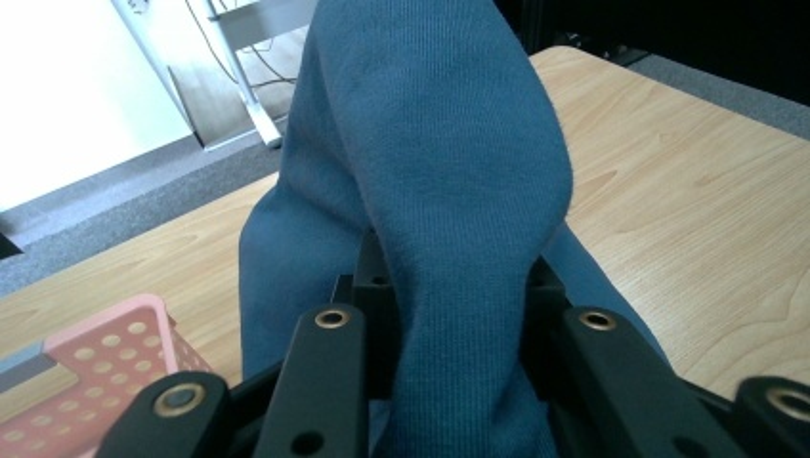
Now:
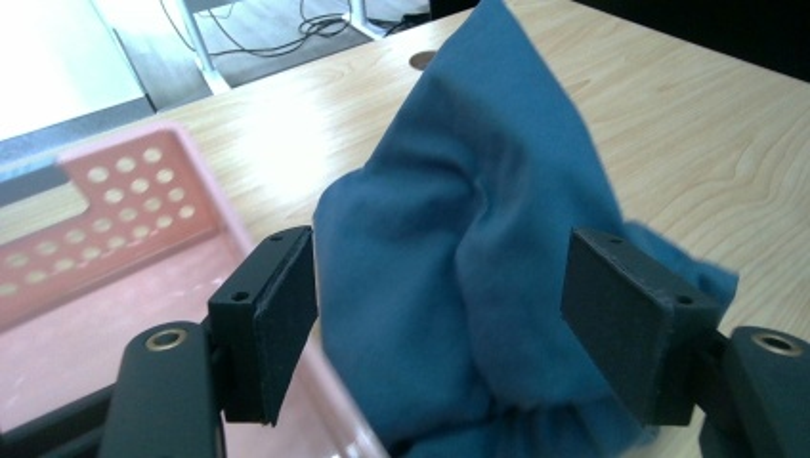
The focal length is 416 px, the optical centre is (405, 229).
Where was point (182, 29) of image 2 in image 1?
[226, 65]
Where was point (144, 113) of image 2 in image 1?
[193, 149]
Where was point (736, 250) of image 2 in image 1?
hidden
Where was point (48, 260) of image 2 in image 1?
[46, 429]
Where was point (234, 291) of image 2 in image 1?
on the gripper
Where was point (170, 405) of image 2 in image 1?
on the gripper
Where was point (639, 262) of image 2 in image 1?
on the gripper
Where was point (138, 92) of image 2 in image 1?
[187, 130]
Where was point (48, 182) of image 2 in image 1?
[36, 368]
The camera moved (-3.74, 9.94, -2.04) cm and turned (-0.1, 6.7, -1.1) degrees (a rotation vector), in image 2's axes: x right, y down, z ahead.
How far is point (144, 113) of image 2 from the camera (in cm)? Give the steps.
Match in image 1: (193, 149)
Lens distortion: small
Without the rotation = (193, 149) rotated by (0.1, -6.7, 1.1) degrees = (129, 138)
Shift in y = 138 − 113 = 25 px
Pixels from centre = 138 − 229 = -91 px
Depth = (focal length × move down − pixels from centre × move ahead) ÷ shift = (416 × 9.94 − (-91) × (-2.04)) ÷ 25 = (4135.04 − 185.64) ÷ 25 = 3949.4 ÷ 25 = 158.0 cm
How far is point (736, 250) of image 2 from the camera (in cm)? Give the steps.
Match in image 1: hidden, so can't triangulate
Estimated depth ≈ 26.6 cm
